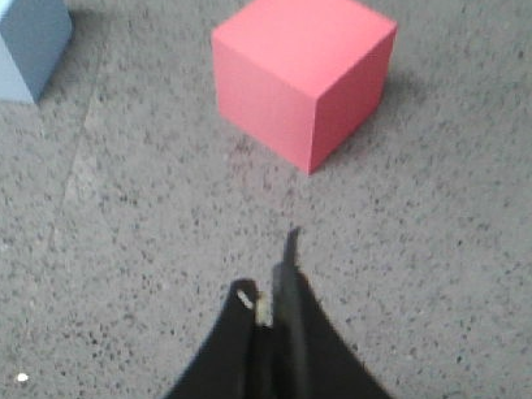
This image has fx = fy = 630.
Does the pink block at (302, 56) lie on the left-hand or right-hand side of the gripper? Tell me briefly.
Confirmed: right.
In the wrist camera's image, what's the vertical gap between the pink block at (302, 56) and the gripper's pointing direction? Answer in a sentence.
Shift 1.3 centimeters up to line up.
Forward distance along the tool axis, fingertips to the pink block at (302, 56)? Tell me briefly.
17.4 centimeters or so.
